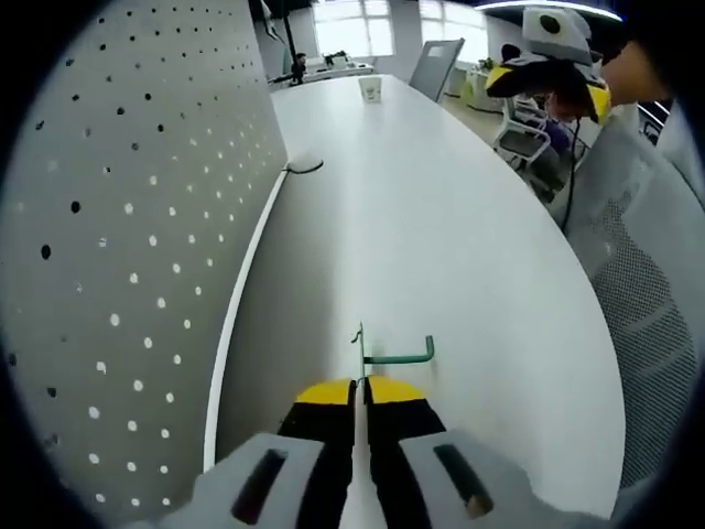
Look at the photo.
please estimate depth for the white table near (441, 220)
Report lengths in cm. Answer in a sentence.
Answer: The camera sees the white table near (441, 220) at a depth of 22 centimetres.
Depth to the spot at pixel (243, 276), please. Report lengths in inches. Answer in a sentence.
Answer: The spot at pixel (243, 276) lies at roughly 8 inches from the camera.
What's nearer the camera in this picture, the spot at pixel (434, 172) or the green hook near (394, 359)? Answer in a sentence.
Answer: Of the two, the spot at pixel (434, 172) and the green hook near (394, 359), the one nearest the camera is the green hook near (394, 359).
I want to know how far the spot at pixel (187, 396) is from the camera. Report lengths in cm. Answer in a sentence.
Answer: The spot at pixel (187, 396) lies at roughly 11 centimetres from the camera.
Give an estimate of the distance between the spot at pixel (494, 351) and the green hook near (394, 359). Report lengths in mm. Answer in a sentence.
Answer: The distance separating the spot at pixel (494, 351) and the green hook near (394, 359) is roughly 73 millimetres.
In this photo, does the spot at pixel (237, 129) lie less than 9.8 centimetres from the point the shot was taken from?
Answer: no
